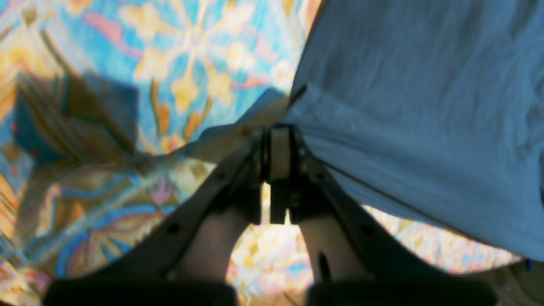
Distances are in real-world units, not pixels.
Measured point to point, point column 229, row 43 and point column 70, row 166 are 3.7 inches apart.
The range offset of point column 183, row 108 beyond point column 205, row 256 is 1.9 inches.
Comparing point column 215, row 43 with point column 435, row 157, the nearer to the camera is point column 215, row 43.
